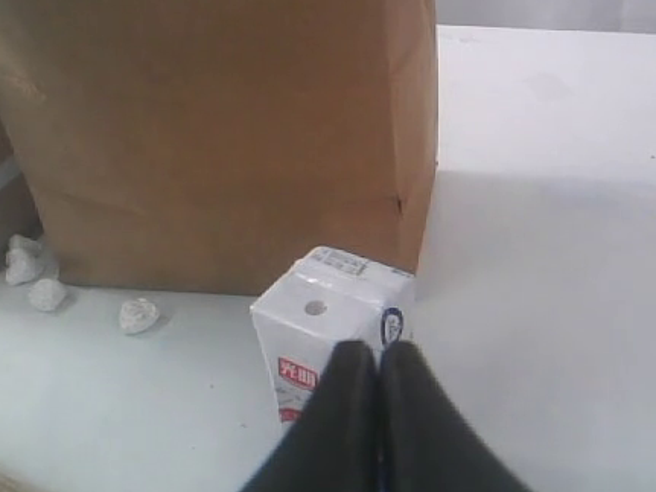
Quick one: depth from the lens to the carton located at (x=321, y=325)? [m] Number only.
0.267
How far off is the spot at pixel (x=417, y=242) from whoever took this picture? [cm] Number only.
41.5
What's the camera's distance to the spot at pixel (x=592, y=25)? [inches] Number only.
29.6
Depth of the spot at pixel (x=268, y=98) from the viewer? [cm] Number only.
33.5
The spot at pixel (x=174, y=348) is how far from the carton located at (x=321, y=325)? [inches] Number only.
6.4
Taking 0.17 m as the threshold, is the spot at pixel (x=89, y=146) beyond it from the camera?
Yes
